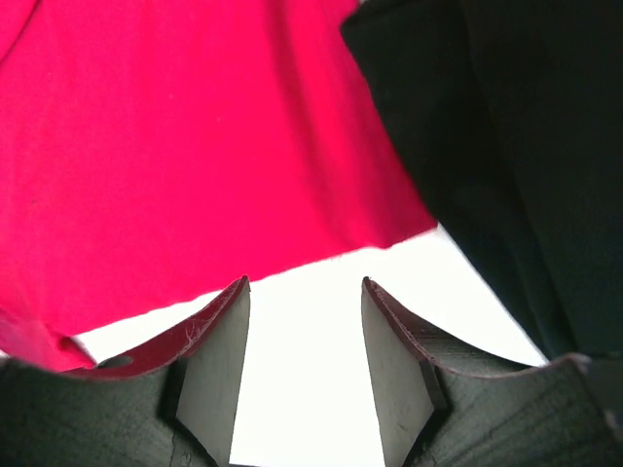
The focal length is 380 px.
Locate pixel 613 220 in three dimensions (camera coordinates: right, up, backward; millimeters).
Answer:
(92, 4, -114)

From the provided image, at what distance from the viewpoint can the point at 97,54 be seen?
217 millimetres

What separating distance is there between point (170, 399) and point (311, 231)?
13.7 cm

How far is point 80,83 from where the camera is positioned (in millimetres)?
233

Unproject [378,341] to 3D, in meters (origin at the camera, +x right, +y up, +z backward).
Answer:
(0.020, -0.031, -0.111)

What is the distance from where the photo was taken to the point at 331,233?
19.0 centimetres

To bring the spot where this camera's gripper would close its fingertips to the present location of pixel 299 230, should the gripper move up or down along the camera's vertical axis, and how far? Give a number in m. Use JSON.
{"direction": "up", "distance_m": 0.023}

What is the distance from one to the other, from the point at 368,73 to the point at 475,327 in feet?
0.398

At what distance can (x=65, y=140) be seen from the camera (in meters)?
0.261

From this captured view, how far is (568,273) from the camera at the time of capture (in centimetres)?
12.7

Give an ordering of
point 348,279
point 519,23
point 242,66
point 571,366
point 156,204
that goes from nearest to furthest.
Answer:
point 571,366
point 519,23
point 242,66
point 348,279
point 156,204

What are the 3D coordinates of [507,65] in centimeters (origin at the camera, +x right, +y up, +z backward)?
(5.7, 4.9, -10.9)

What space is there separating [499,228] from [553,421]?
0.379 ft

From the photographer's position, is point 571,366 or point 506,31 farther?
point 506,31

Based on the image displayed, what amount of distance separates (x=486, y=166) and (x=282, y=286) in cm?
12.9

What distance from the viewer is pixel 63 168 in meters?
0.273

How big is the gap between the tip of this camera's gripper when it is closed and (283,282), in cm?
7.2

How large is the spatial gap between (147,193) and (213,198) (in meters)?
0.055

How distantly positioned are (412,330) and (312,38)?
0.404 feet

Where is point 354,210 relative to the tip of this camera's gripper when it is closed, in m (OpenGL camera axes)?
(0.023, 0.032, -0.029)

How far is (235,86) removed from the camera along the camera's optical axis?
182 mm

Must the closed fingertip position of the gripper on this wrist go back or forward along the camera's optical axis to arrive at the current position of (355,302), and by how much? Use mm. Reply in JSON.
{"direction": "forward", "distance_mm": 52}

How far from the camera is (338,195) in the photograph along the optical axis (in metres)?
0.178

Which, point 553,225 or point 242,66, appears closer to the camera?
point 553,225

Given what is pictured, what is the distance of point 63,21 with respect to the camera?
0.219m

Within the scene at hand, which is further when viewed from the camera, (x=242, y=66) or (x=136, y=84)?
(x=136, y=84)

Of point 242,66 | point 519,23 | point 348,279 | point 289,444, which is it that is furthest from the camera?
point 289,444
